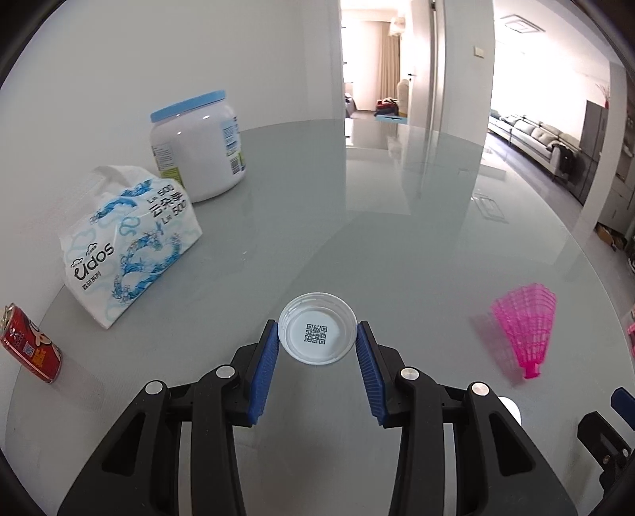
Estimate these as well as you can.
Operator: What's the z-distance of the surface at 330,205 from the camera? Use centimetres. Number only.
Robot: 30.9
Operator: Quick sanity check: the surface at 312,78 more than 200 cm out from the camera?
Robot: no
Operator: Which one is closer to the lens, the surface at 480,149 or the surface at 135,354, in this image?
Robot: surface at 135,354
Operator: Which is nearer to the camera, would you say: the surface at 241,458 or the surface at 400,350?
Robot: surface at 241,458
Operator: Tell me how far into the scene the surface at 361,318 sits, measured from the camera. Use centimetres. Number only.
Robot: 18.7
Operator: how far apart the surface at 330,205 and the surface at 135,354
Use centimetres. Number only.
Robot: 28.0
